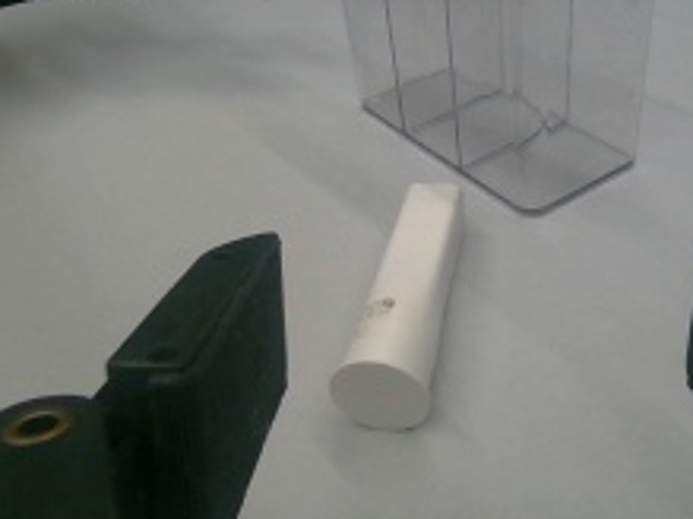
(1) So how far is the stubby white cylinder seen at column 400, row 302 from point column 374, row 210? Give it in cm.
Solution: 8.2 cm
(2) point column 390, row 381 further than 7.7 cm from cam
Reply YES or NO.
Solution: YES
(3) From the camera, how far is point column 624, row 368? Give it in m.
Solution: 0.189 m
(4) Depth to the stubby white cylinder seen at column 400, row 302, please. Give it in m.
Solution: 0.190 m
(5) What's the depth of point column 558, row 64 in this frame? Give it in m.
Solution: 0.215 m
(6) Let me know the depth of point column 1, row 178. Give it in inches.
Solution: 13.1 in
